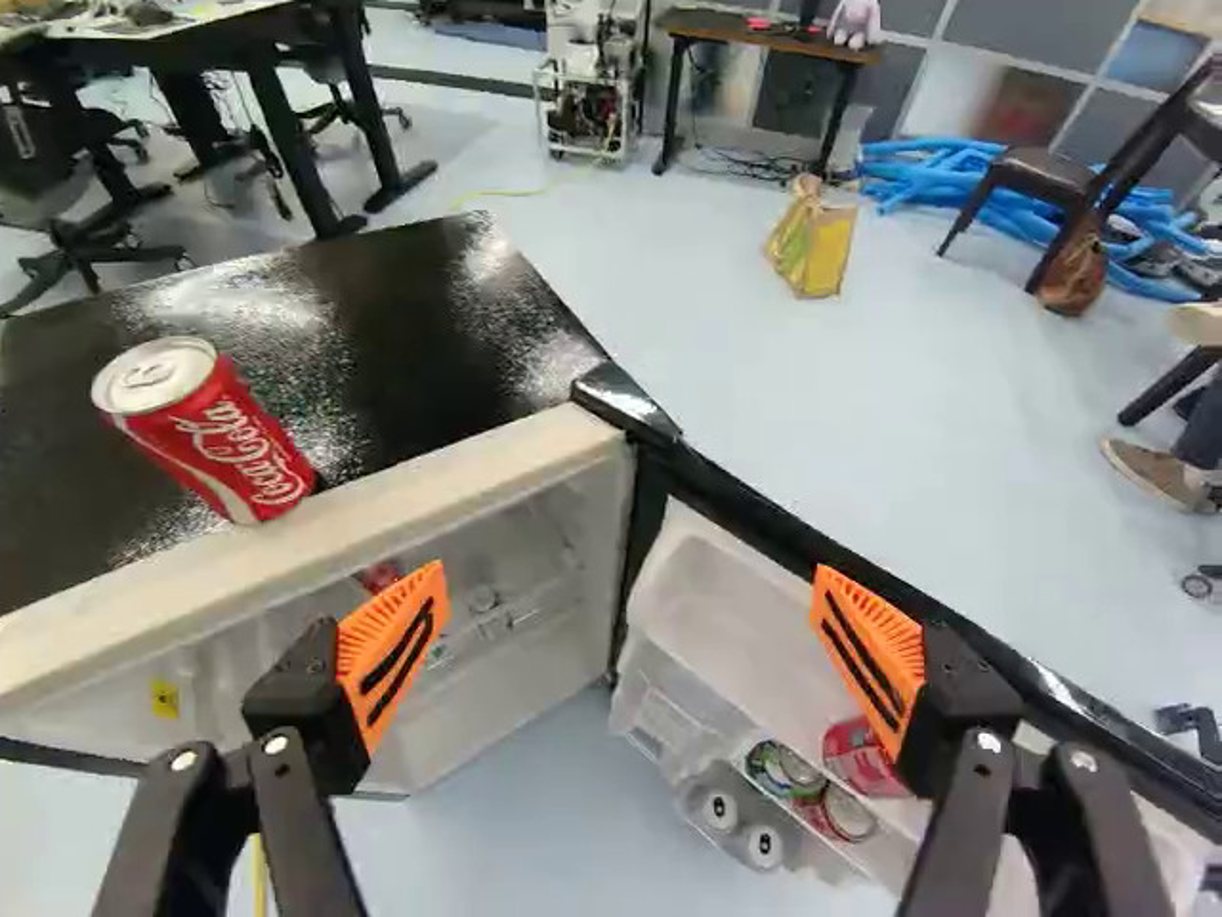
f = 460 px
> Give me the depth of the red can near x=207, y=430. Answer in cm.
24.4
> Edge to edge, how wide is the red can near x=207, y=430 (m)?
0.064
